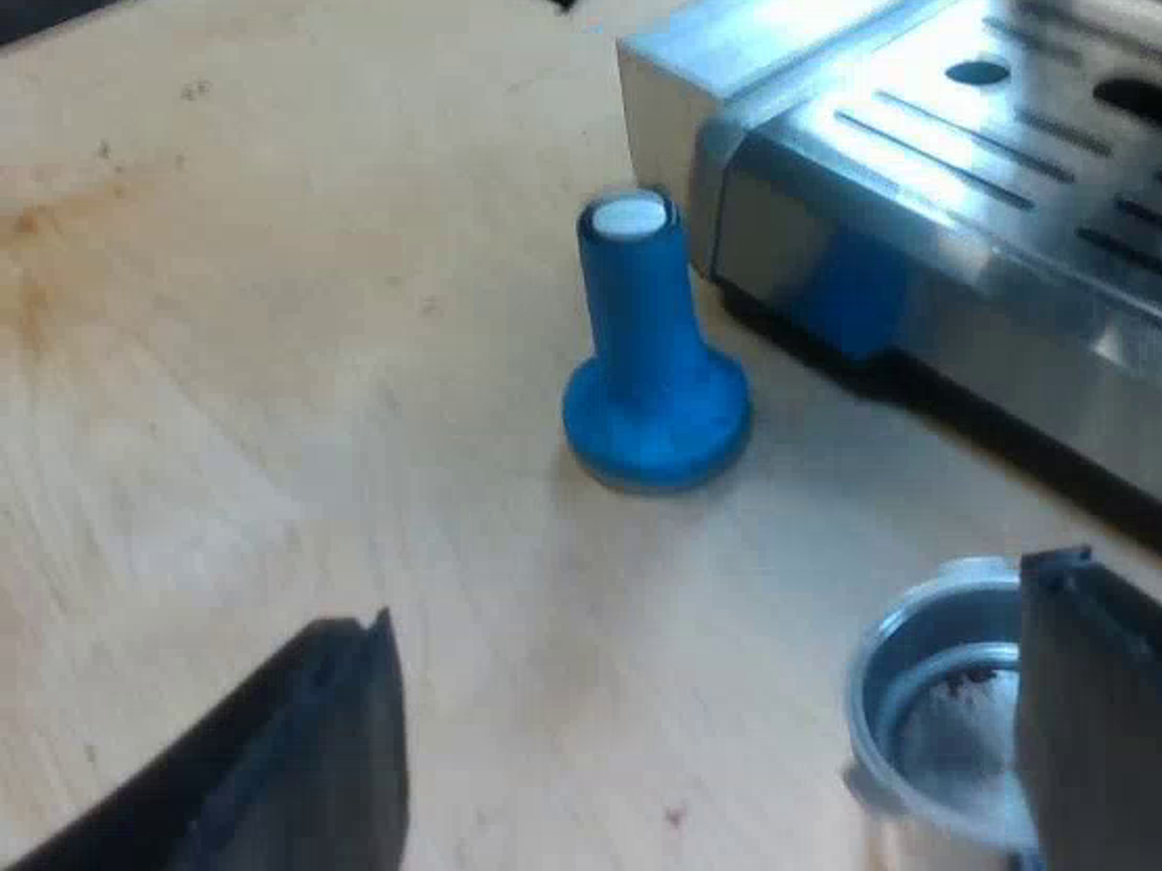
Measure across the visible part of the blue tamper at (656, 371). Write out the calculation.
True size: about 7.4 cm
Edges: (656, 193), (656, 488)
Size in the image = 488 - 193 = 295 px
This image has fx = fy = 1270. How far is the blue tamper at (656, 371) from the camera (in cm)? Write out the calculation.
Depth = focal length * true size / size in the image = 1270 * 7.4 / 295 = 31.9 cm
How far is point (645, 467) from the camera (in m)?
0.32
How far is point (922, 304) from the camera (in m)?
0.31
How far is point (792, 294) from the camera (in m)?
0.35
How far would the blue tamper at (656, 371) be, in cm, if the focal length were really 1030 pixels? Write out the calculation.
Depth = focal length * true size / size in the image = 1030 * 7.4 / 295 = 25.8 cm
